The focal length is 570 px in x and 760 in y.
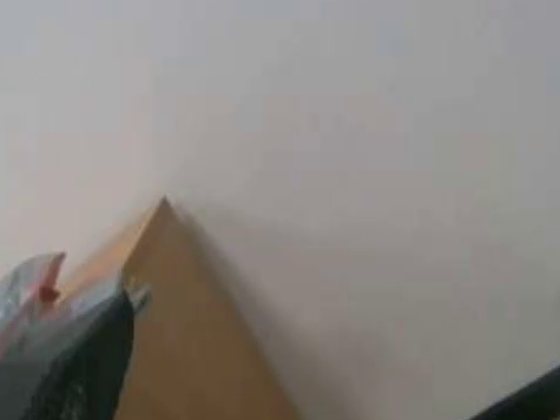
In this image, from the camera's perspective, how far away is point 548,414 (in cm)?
68.8

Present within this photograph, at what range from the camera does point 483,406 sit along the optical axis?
0.70 meters

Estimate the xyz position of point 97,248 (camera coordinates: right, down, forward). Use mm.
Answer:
(-214, 36, 691)

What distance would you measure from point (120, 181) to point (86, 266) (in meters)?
0.08

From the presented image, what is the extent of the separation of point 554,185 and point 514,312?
123mm

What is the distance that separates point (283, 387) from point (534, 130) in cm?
37.6

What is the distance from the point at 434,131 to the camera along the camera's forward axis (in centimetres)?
61.3

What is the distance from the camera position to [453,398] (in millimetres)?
707

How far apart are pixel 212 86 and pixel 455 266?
1.024 ft

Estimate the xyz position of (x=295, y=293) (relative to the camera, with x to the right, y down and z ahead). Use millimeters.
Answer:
(19, 75, 683)

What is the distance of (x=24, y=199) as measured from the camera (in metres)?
0.68

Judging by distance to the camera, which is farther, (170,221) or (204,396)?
(170,221)

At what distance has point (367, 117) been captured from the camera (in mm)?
617

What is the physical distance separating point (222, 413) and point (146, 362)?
0.353 ft

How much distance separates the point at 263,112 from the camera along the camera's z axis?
627 mm

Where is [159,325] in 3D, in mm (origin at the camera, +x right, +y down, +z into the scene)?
(-114, 83, 549)

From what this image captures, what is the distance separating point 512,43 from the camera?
1.905 ft

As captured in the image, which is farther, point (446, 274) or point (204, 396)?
point (446, 274)

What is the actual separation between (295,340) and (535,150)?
12.72 inches

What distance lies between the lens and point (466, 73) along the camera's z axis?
0.59 meters
